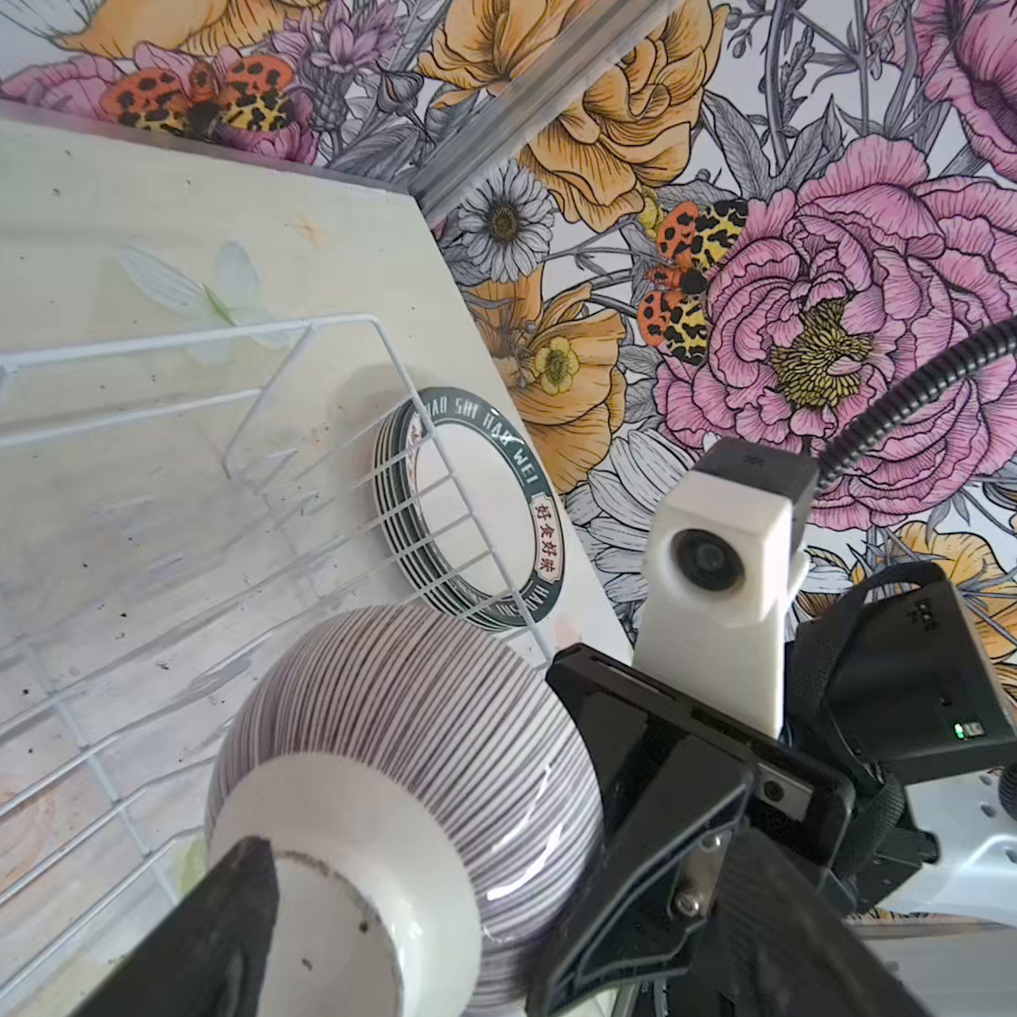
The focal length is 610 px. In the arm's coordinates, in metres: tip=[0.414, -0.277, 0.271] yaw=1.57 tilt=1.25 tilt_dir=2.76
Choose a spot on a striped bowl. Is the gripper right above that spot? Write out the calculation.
Striped bowl: at (407, 765)
Where the gripper would land: (384, 893)
Gap right in the picture ≈ 0.003 m
Gap up in the picture ≈ 0.021 m
Picture right, in the arm's axes = (cos(yaw), sin(yaw)) = (cos(1.57), sin(1.57)) = (0.001, 1.000)
Picture up, in the arm's axes = (-sin(yaw), cos(yaw)) = (-1.000, 0.001)
Move = gap right · picture right + gap up · picture up = 0.003 · (0.001, 1.000) + 0.021 · (-1.000, 0.001) = (-0.021, 0.003) m
New position = tip + move = (0.414, -0.277) + (-0.021, 0.003) = (0.393, -0.274) m
Distance to move = √((-0.021)² + 0.003²) = 0.021 m
Lined up (within 0.02 m)? 0.021 ≥ 0.02, so no
